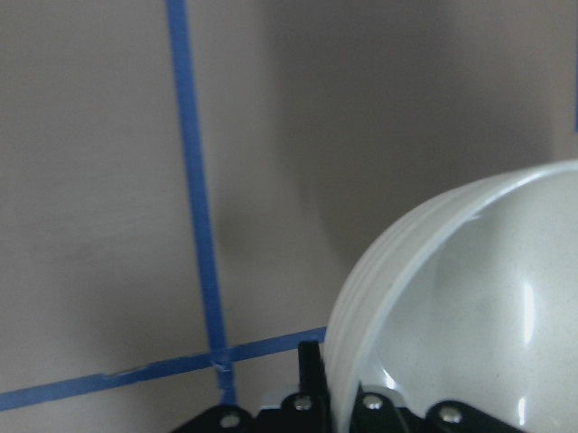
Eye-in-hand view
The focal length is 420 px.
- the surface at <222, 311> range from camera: 23.9 centimeters
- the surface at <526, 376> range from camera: 20.5 centimeters
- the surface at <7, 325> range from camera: 21.6 centimeters
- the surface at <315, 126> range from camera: 23.5 centimeters
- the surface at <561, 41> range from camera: 25.9 centimeters
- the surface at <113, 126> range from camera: 21.3 centimeters
